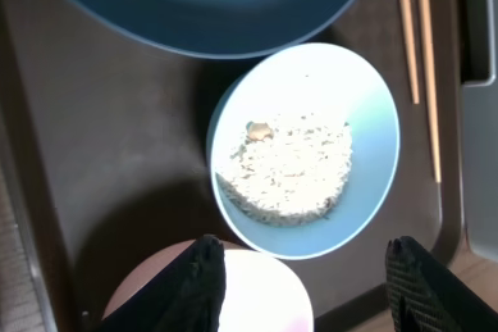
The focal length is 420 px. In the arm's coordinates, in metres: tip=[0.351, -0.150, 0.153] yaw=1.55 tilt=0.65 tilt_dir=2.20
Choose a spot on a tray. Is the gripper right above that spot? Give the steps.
Tray: at (100, 103)
Going straight down, the gripper lands at: (154, 150)
Gap right in the image: about -0.027 m
Gap up in the image: about 0.026 m
Image right, in the arm's axes = (cos(yaw), sin(yaw)) = (cos(1.55), sin(1.55)) = (0.021, 1.000)
Image up, in the arm's axes = (-sin(yaw), cos(yaw)) = (-1.000, 0.021)
Move = gap right * image right + gap up * image up = -0.027 * (0.021, 1.000) + 0.026 * (-1.000, 0.021) = (-0.027, -0.026) m
Goal = tip + move = (0.351, -0.150) + (-0.027, -0.026) = (0.324, -0.176) m
Length of the move = sqrt((-0.027)^2 + (-0.026)^2) = 0.037 m
Lined up (within 0.02 m)? 0.037 >= 0.02, so no
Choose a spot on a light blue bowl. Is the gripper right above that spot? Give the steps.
Light blue bowl: at (316, 77)
Going straight down, the gripper lands at: (154, 150)
Gap right in the image: about 0.093 m
Gap up in the image: about 0.041 m
Image right, in the arm's axes = (cos(yaw), sin(yaw)) = (cos(1.55), sin(1.55)) = (0.021, 1.000)
Image up, in the arm's axes = (-sin(yaw), cos(yaw)) = (-1.000, 0.021)
Move = gap right * image right + gap up * image up = 0.093 * (0.021, 1.000) + 0.041 * (-1.000, 0.021) = (-0.039, 0.094) m
Goal = tip + move = (0.351, -0.150) + (-0.039, 0.094) = (0.312, -0.056) m
Length of the move = sqrt((-0.039)^2 + 0.094^2) = 0.102 m
Lined up (within 0.02 m)? 0.102 >= 0.02, so no
